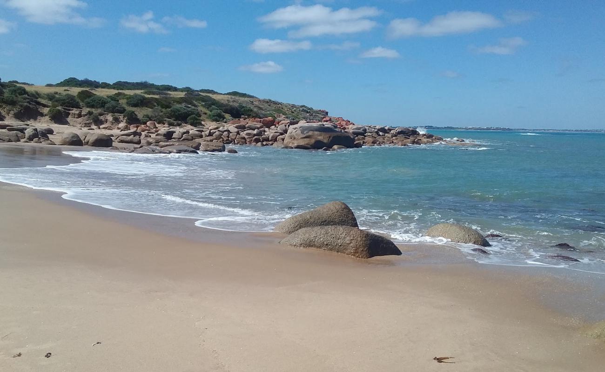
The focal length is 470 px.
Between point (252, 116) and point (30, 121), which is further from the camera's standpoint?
point (252, 116)

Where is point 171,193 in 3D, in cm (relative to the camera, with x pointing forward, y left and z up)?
(1338, 375, -22)

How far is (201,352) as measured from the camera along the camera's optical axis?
3.95m

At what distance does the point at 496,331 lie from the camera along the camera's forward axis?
15.8 ft

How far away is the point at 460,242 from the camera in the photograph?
867 cm

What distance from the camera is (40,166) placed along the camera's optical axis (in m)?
17.3

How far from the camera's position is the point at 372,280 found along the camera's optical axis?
20.9 feet

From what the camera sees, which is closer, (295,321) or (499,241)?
(295,321)

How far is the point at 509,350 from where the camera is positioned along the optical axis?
4387mm

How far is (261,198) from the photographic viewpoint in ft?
44.1

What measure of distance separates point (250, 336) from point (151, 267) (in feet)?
8.72

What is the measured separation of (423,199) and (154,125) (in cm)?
3102

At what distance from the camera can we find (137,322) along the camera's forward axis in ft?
14.5

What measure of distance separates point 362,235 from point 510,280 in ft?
7.49

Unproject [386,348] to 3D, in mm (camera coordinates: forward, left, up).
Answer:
(4242, -755, -1475)

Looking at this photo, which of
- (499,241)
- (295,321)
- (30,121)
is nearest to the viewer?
(295,321)

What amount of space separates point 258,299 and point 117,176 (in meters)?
12.6

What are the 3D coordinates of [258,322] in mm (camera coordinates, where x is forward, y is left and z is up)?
(4645, 440, -1352)

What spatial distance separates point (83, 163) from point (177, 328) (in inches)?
671

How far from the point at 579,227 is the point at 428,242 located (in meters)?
4.45

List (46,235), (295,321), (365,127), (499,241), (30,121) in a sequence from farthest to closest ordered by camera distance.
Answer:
(365,127)
(30,121)
(499,241)
(46,235)
(295,321)

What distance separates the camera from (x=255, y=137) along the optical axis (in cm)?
4025

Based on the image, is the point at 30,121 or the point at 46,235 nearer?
the point at 46,235
